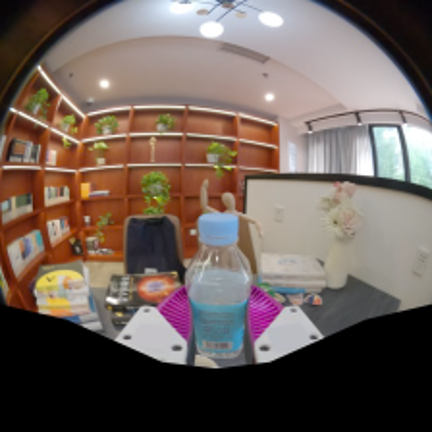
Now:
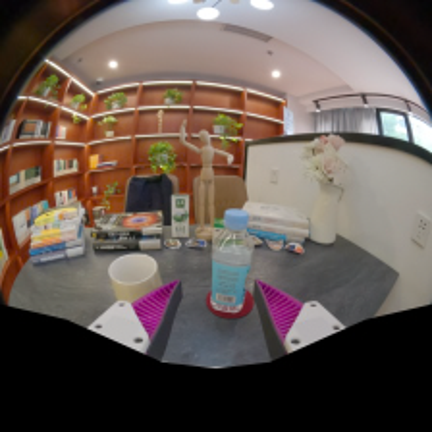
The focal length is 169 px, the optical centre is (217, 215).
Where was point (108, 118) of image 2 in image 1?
[99, 144]
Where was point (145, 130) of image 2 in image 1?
[137, 158]
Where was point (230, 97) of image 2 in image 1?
[223, 122]
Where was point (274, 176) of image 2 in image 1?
[279, 214]
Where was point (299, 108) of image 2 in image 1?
[291, 131]
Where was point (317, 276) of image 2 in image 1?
[336, 325]
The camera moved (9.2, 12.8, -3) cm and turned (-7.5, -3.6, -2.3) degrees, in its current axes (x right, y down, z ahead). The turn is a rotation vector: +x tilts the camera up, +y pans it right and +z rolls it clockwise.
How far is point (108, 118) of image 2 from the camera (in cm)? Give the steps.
In image 1: (99, 144)
Lens distortion: too large to triangulate
Estimated depth ≈ 171.4 cm
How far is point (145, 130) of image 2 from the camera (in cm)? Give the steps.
In image 1: (137, 158)
Lens distortion: too large to triangulate
Estimated depth ≈ 206.2 cm
